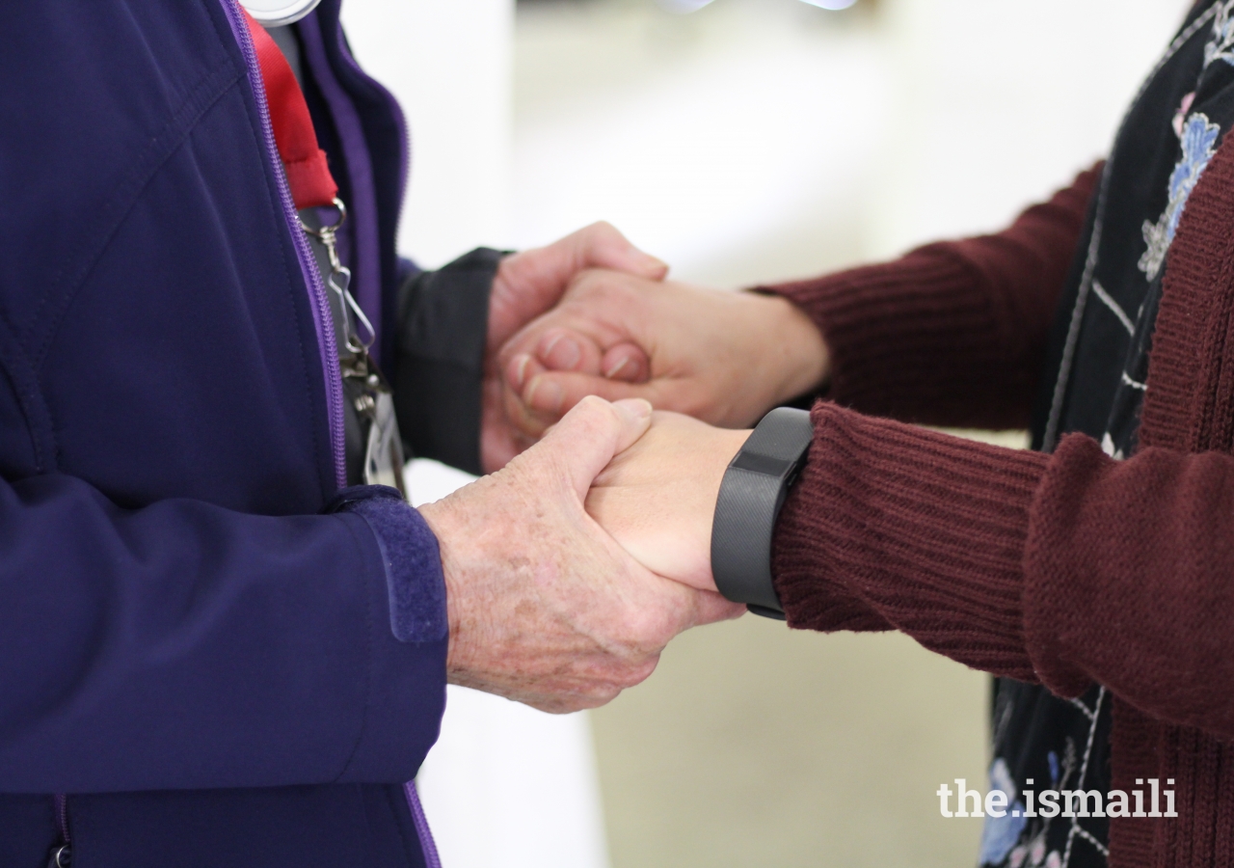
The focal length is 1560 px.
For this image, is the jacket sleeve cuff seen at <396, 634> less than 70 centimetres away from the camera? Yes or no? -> Yes
